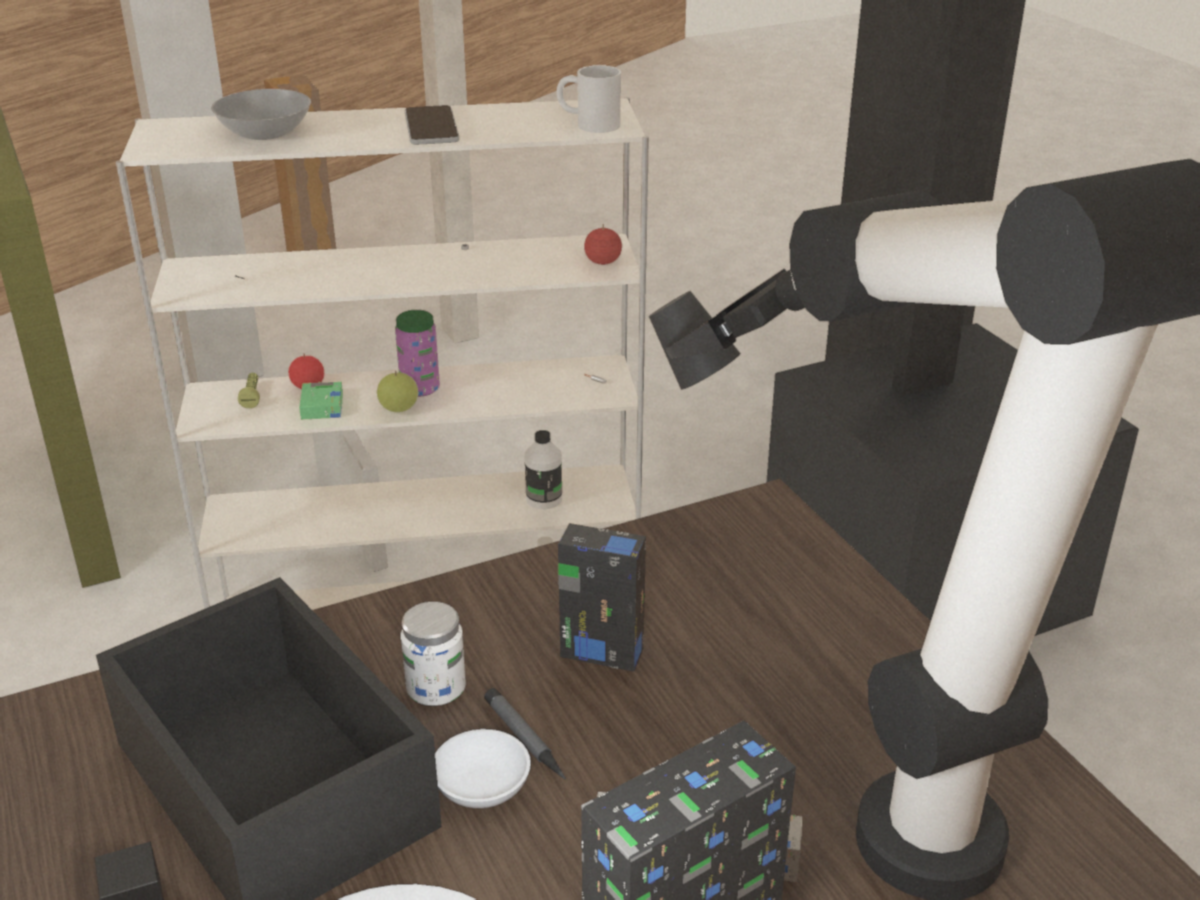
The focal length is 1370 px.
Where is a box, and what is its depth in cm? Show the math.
Position in the image: (601, 596)
Edge pixels: (559, 596), (644, 598)
Span in pixels = sqrt((644 - 559)^2 + (598 - 596)^2) = 85 px
True span: about 9.3 cm
Depth = focal length * true span / span in pixels = 1370 * 9.3 / 85 = 149.9 cm
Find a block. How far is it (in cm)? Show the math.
Position in the image: (129, 874)
Edge pixels: (97, 880), (157, 870)
Span in pixels = sqrt((157 - 97)^2 + (880 - 870)^2) = 61 px
True span: about 5.1 cm
Depth = focal length * true span / span in pixels = 1370 * 5.1 / 61 = 114.5 cm
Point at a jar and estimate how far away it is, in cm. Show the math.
Position in the image: (433, 653)
Edge pixels: (429, 602), (436, 704)
Span in pixels = sqrt((436 - 429)^2 + (704 - 602)^2) = 102 px
True span: about 10.8 cm
Depth = focal length * true span / span in pixels = 1370 * 10.8 / 102 = 145.1 cm
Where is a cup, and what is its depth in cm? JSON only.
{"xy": [678, 327], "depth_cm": 151.9}
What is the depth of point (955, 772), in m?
1.191
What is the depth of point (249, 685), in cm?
147.1
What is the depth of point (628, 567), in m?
1.427
